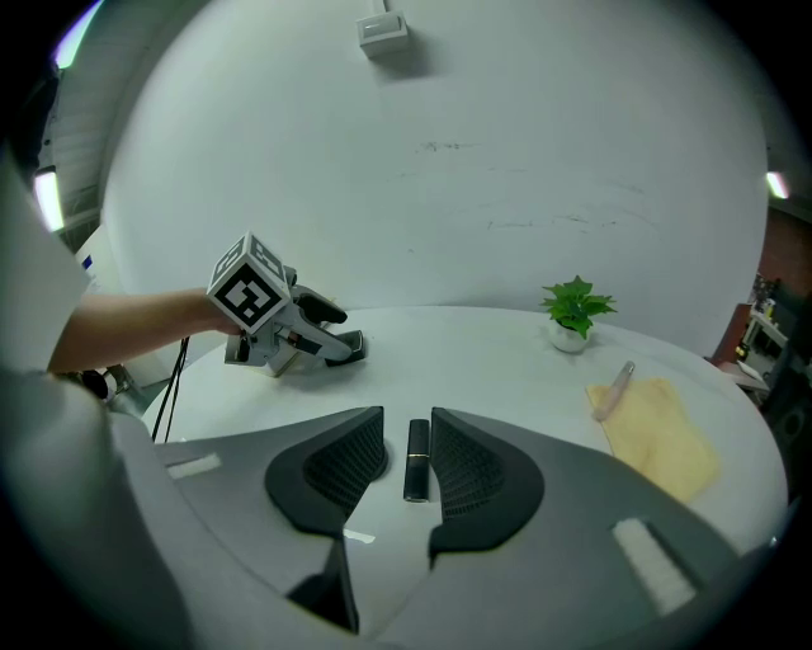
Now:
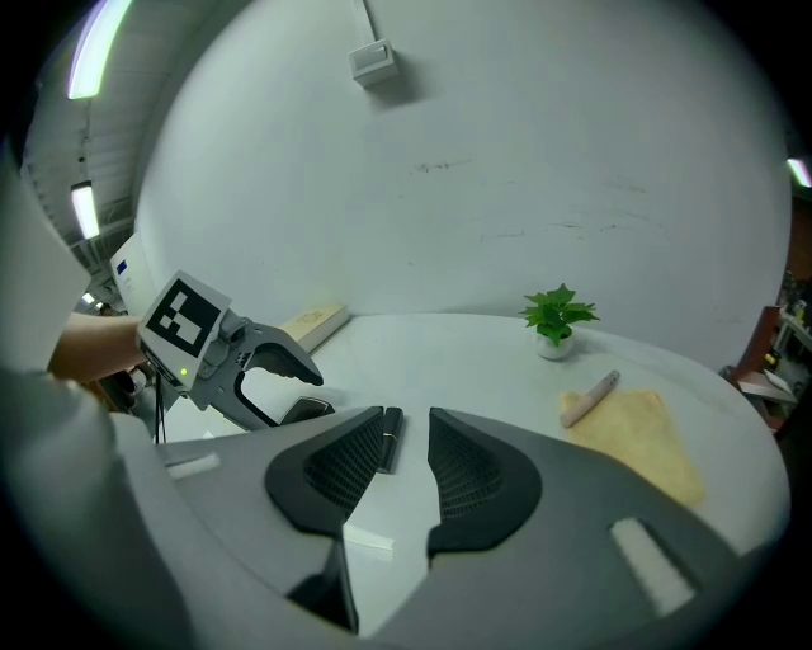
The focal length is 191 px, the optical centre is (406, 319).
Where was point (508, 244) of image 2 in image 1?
[515, 234]
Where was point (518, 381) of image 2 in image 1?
[542, 376]
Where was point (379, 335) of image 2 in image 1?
[378, 332]
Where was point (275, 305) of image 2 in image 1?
hidden
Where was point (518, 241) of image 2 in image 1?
[526, 232]
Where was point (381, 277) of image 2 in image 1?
[376, 266]
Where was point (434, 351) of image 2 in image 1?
[445, 347]
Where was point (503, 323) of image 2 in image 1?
[510, 316]
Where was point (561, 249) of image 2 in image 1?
[566, 242]
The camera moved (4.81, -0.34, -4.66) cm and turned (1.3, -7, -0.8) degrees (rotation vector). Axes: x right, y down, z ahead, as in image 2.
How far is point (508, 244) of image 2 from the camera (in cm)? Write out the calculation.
Same point in image 1: (515, 234)
Lens distortion: too large to triangulate
Estimated depth ≈ 34.9 cm
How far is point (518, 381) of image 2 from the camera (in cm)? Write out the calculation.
Same point in image 1: (542, 376)
Lens distortion: too large to triangulate
Estimated depth ≈ 23.7 cm
